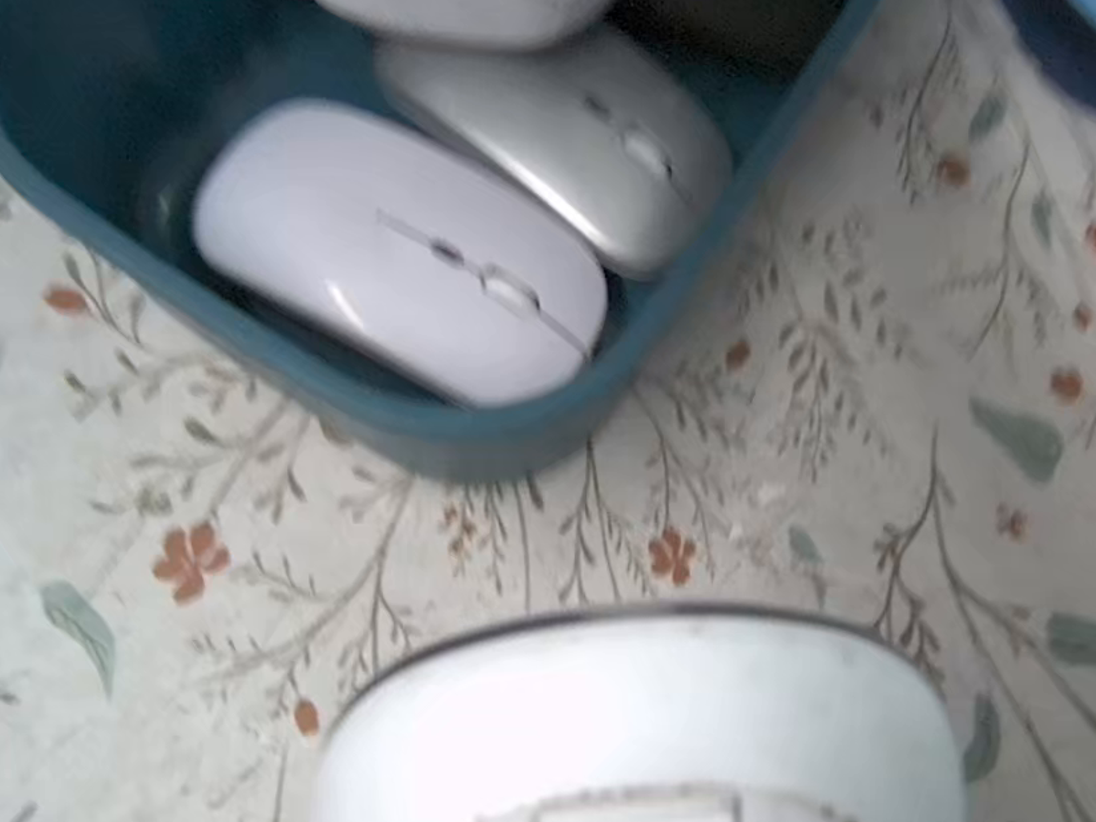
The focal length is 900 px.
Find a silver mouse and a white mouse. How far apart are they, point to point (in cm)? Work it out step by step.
Silver mouse: pixel (584, 119), depth ≈ 24.5 cm
White mouse: pixel (389, 241), depth ≈ 22.6 cm
Offset in the image plane ≈ 6.0 cm
Depth offset = 24.5 − 22.6 = 1.9 cm
Straight-line distance = √(offset in the image plane² + depth offset²) = √(6.0² + 1.9²) = 6.3 cm
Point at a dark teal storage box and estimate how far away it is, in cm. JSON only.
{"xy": [141, 25], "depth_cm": 22.6}
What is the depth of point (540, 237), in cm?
23.8
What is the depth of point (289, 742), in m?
0.217
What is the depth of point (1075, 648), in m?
0.255
